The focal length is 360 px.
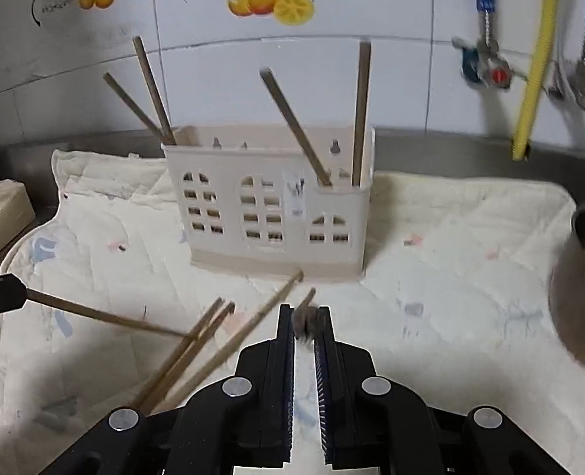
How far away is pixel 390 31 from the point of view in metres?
0.346

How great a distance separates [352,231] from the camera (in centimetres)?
33.5

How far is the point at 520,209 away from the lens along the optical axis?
1.268 feet

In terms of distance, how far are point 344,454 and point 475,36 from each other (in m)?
0.421

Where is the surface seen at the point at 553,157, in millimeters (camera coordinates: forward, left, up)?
(360, -326, 97)

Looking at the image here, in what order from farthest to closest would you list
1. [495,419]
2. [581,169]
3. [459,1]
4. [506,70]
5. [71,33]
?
[71,33] → [581,169] → [459,1] → [506,70] → [495,419]

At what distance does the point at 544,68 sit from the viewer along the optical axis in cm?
30.7

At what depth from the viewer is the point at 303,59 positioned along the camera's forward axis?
38.4cm

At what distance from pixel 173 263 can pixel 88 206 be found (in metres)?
0.202

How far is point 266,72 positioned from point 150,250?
0.834 feet

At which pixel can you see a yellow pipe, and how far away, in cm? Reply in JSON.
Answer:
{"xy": [549, 1], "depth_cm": 24.8}

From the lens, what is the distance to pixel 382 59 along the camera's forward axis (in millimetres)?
367

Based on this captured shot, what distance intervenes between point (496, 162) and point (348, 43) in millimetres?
224

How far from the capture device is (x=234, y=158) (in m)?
0.303

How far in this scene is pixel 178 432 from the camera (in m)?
0.064

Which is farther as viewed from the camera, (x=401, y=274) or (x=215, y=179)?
(x=401, y=274)

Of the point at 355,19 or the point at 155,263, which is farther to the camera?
the point at 155,263

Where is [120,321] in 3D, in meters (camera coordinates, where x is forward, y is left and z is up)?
(0.330, 0.173, -0.085)
